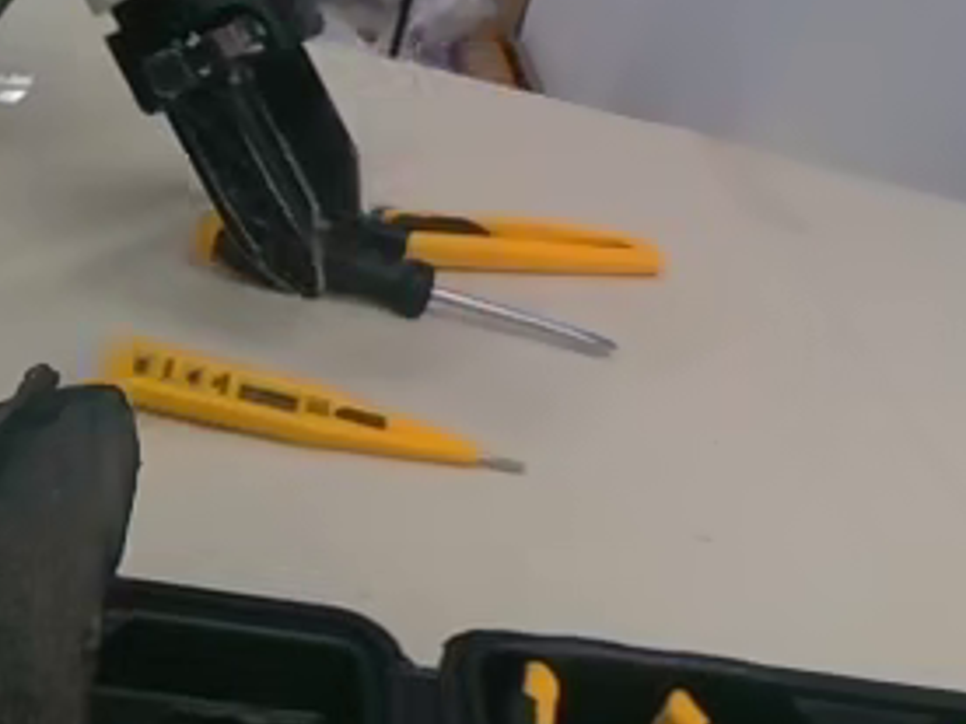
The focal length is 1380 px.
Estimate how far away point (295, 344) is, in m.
0.46
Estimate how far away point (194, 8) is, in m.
0.42
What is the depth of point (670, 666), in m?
0.32
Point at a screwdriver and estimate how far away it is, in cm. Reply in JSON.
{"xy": [365, 264], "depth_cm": 48.6}
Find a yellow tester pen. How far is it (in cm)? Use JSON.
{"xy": [187, 386], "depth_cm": 39.8}
